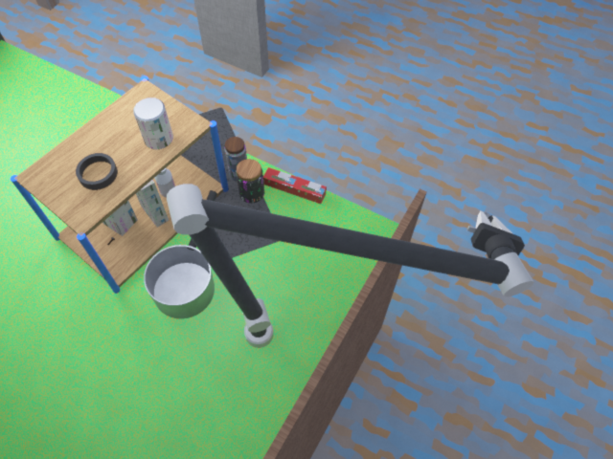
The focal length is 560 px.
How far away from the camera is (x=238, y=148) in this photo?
5.103ft

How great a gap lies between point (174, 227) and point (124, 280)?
70.7 centimetres

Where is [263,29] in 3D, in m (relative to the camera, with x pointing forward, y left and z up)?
(2.744, 0.209, 0.979)

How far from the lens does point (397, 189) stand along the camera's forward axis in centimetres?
259.9

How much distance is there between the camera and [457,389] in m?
2.133

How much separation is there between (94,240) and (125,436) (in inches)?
21.59

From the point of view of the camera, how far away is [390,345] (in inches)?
87.26

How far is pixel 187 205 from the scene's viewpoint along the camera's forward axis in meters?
0.855

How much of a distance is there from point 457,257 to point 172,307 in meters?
0.721

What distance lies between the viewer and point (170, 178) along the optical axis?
1568mm

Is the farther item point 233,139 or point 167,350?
point 233,139

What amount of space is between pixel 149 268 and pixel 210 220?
2.053ft

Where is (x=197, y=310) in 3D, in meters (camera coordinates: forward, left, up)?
(1.435, 0.279, -0.208)

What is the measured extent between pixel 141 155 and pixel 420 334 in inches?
53.57

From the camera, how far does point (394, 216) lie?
252.4 centimetres

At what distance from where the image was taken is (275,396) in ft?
4.426

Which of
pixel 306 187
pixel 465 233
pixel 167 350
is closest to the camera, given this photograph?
pixel 167 350

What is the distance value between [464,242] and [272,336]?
131.4 cm

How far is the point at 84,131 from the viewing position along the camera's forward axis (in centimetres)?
139.8

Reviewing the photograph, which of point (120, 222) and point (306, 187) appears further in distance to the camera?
point (306, 187)

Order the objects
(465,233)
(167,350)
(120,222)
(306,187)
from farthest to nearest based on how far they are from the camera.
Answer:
(465,233) → (306,187) → (120,222) → (167,350)

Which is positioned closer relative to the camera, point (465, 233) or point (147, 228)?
point (147, 228)

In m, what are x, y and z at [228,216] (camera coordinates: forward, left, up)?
(0.880, 0.123, 0.020)
